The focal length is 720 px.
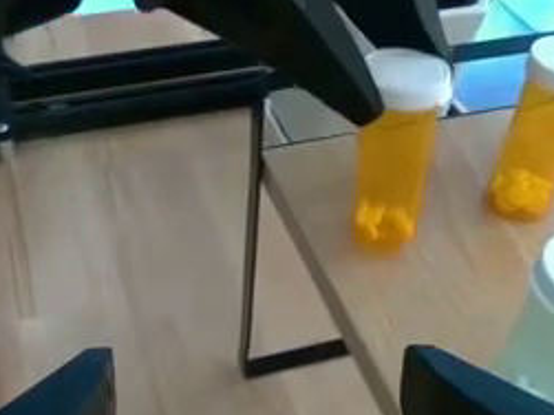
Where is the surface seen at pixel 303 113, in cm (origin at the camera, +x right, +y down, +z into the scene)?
(1.0, -3.7, 29.4)

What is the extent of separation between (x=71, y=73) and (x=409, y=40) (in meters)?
0.383

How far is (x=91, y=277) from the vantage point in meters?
0.425

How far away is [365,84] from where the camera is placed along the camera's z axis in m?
0.202

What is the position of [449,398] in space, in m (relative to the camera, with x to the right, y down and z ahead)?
(0.021, 0.024, 0.090)

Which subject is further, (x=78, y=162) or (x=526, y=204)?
(x=78, y=162)

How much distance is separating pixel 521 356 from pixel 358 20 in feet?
0.395

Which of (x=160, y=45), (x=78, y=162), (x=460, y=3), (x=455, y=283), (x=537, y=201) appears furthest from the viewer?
(x=160, y=45)

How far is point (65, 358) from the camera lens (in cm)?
37.9

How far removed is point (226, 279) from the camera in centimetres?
43.3

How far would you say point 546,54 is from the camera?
23.8 cm

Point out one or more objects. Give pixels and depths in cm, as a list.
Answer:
- orange bottle (391, 164): 22.9 cm

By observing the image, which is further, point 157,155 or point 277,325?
point 157,155

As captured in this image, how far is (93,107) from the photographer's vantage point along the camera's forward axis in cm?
53.4

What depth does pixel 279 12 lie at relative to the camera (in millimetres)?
195

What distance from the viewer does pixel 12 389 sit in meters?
0.360

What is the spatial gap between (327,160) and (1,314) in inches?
8.81

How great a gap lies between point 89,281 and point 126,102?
0.172 metres
